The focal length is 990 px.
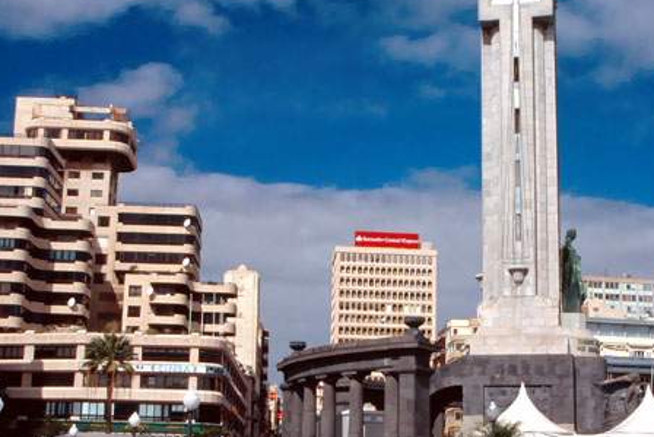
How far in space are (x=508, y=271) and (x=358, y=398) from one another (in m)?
10.3

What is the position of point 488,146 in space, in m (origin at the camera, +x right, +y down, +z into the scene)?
(8.76, -3.88, 53.58)

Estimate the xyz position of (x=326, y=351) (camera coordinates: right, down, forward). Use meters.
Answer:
(-0.03, 6.54, 48.63)

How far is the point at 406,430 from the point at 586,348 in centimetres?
1202

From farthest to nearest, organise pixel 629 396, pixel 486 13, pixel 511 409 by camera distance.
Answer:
1. pixel 486 13
2. pixel 629 396
3. pixel 511 409

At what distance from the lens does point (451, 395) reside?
165ft

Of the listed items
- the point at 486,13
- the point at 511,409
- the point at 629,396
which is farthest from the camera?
the point at 486,13

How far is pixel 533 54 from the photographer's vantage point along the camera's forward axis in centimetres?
5358

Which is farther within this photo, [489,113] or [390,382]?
[489,113]

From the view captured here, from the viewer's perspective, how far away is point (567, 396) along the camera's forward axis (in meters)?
45.8

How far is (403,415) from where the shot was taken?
42.3 m

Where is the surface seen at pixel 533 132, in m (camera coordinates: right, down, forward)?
(11.07, -4.62, 52.82)

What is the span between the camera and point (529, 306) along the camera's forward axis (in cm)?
4955

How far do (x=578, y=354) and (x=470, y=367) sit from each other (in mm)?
5418

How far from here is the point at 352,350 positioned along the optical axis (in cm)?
4667

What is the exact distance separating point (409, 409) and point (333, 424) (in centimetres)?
811

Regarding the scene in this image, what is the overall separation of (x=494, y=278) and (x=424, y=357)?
9.37m

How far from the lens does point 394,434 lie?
141 feet

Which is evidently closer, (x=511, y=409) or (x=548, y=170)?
(x=511, y=409)

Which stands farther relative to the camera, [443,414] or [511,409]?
[443,414]

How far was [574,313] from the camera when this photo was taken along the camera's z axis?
50.3 m

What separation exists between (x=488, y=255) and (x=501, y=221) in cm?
192

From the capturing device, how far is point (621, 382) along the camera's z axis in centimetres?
4846
